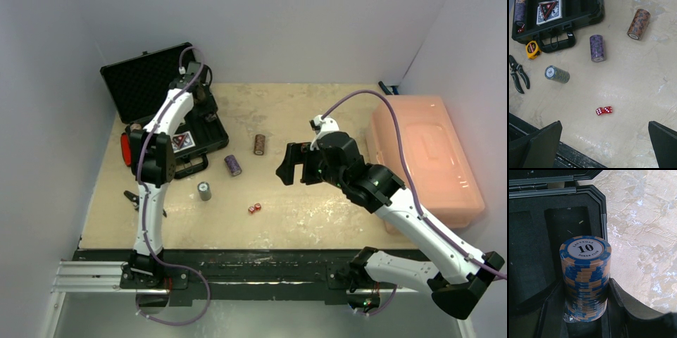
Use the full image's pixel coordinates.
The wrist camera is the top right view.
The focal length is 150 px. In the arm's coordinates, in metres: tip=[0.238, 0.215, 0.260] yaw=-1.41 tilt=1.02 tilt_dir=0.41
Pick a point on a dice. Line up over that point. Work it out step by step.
Dice: at (606, 110)
Spot straight below the gripper: (643, 122)
Error right in the image ~ -0.091 m
Error up in the image ~ 0.030 m
Image right, in the arm's axes = (cos(yaw), sin(yaw)) = (cos(-1.41), sin(-1.41)) = (0.160, -0.987)
Image up, in the arm's axes = (-sin(yaw), cos(yaw)) = (0.987, 0.160)
Move = error right * image right + error up * image up = -0.091 * (0.160, -0.987) + 0.030 * (0.987, 0.160) = (0.015, 0.095) m
Target = tip + move = (0.238, 0.215) + (0.015, 0.095) = (0.253, 0.310) m
Length of the move = sqrt(0.015**2 + 0.095**2) = 0.096 m
Lined up before the move (within 0.02 m)? 0.096 >= 0.02, so no
